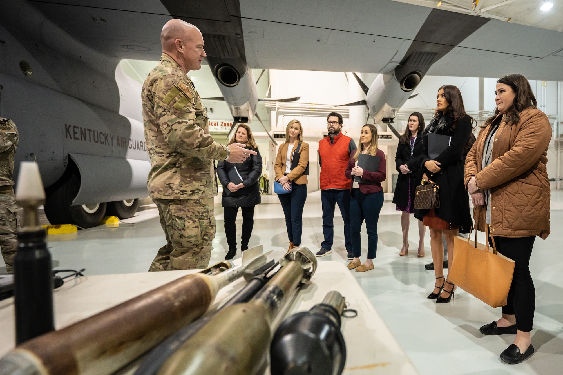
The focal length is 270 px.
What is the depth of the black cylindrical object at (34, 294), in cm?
38.5
